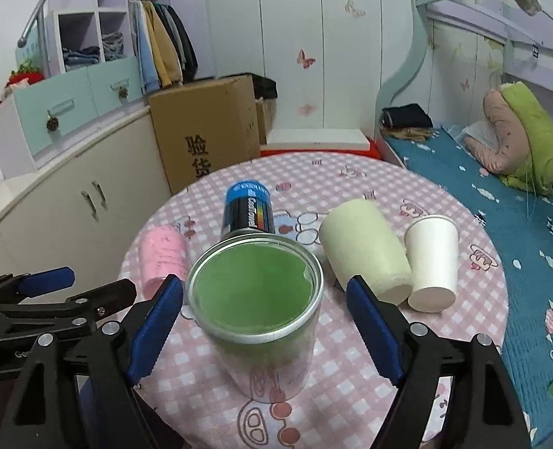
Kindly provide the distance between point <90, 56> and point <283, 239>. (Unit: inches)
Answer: roughly 45.7 inches
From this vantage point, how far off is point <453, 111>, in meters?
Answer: roughly 1.396 meters
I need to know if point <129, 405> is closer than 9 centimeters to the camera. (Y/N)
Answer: Y
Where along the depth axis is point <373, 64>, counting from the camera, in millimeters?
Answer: roughly 1333 millimeters
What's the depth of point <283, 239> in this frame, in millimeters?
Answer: roughly 142 millimeters
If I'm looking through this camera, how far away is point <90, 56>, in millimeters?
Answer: roughly 657 millimeters
